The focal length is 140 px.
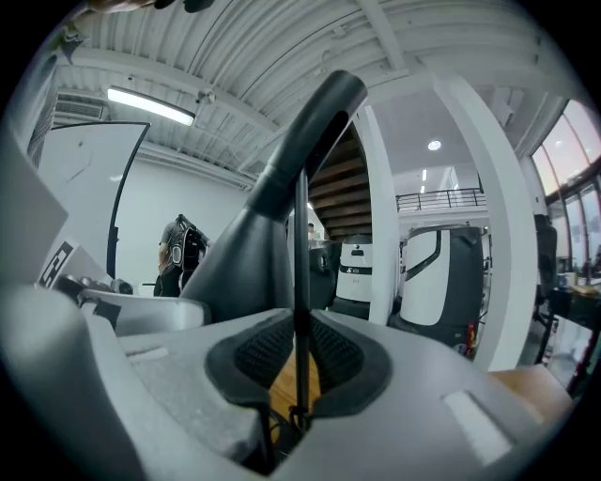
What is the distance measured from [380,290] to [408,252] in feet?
1.644

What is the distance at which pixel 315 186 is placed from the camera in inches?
101.26

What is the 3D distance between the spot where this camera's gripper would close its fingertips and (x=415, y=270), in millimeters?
1337

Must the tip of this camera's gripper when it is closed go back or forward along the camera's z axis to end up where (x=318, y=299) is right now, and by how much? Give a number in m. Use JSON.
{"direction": "forward", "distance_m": 0.665}

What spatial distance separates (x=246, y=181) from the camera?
2892 millimetres

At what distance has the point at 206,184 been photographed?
8.758ft

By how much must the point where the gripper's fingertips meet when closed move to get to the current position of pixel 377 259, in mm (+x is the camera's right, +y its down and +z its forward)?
(592, 101, 897)

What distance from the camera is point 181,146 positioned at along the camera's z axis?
1.893m

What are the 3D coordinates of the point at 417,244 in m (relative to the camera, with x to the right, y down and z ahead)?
(0.987, 0.043, 1.011)

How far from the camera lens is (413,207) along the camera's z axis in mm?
4353

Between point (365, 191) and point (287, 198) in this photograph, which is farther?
point (365, 191)

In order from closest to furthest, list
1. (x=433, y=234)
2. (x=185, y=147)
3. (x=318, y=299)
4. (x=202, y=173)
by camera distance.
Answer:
(x=318, y=299) → (x=433, y=234) → (x=185, y=147) → (x=202, y=173)

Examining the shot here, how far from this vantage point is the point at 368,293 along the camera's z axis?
1568 mm

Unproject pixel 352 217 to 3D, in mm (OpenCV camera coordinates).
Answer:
(1029, -448, 2749)

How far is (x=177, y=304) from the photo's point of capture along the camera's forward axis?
0.206 ft

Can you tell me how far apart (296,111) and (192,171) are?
2.434 m

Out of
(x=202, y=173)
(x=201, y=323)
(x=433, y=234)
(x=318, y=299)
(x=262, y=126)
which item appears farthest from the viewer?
(x=202, y=173)

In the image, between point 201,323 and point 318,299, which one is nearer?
point 201,323

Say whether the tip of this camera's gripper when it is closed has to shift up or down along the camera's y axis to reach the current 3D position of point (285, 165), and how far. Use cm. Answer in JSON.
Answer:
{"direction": "up", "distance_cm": 11.9}

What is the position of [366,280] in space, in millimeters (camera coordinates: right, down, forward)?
(793, 497, 1605)

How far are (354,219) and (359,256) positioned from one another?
4.027ft

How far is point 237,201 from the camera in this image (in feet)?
10.509

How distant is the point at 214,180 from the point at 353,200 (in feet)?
9.868

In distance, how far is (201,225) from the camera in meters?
2.584

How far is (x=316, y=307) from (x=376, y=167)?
1.187 metres

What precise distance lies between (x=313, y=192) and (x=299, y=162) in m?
2.655

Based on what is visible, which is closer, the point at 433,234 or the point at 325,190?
the point at 433,234
